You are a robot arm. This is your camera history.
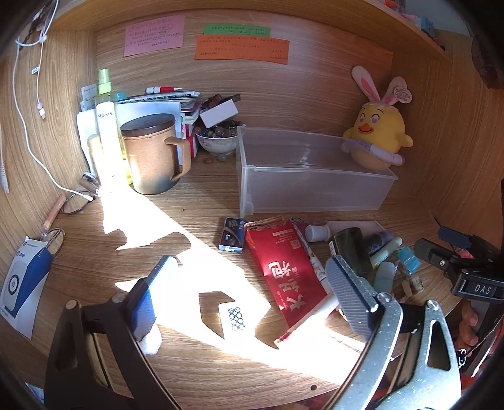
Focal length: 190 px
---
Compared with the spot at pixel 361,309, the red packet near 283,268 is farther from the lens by 13 centimetres.
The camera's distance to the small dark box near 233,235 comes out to 23 centimetres.
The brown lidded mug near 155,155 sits 25 centimetres from the camera.
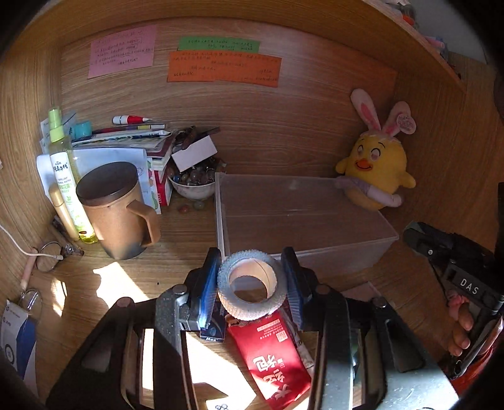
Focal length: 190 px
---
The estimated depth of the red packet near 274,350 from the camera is 15 centimetres.
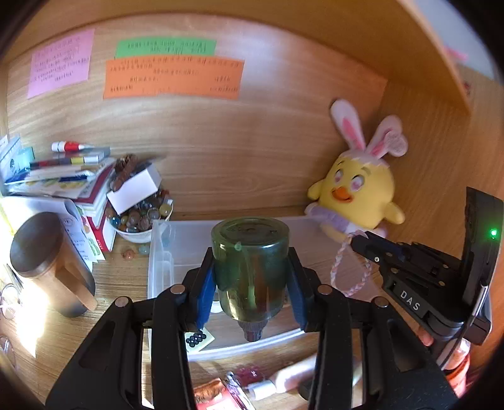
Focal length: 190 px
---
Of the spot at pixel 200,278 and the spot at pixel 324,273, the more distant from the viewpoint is the spot at pixel 324,273.
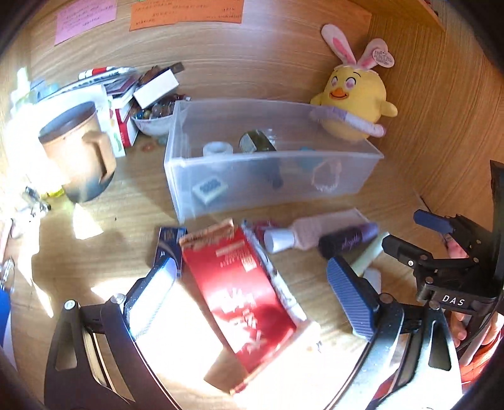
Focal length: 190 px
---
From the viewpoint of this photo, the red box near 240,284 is 14 centimetres away.
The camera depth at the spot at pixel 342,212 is 22 centimetres.
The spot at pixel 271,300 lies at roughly 14 centimetres from the camera.
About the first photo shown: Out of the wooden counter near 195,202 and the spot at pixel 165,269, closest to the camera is the spot at pixel 165,269.
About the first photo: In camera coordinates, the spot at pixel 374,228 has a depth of 25 centimetres.
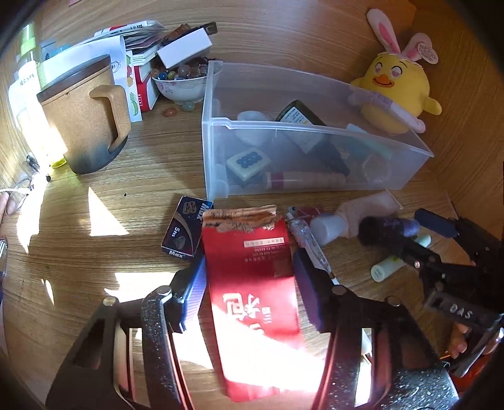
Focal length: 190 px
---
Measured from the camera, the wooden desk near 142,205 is 15 centimetres away.
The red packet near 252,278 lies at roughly 10 centimetres from the camera.
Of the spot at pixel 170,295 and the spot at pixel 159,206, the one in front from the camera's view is the spot at pixel 170,295.
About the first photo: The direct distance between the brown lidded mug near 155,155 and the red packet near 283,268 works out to 23 centimetres.
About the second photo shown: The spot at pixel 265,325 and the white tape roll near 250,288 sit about 6 centimetres from each other.
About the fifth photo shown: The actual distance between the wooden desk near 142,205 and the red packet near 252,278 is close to 11 centimetres.
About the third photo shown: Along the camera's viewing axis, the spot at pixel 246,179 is 36 centimetres out.
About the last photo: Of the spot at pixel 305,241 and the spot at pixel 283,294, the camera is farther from the spot at pixel 305,241.
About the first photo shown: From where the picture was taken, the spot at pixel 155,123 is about 23 centimetres away.
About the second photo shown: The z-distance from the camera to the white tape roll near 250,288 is 23 centimetres.
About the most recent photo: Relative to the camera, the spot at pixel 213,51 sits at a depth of 25 centimetres.
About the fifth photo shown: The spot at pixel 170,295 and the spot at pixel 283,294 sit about 6 centimetres from each other.
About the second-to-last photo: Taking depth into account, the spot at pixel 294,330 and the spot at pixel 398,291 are 14 centimetres apart.
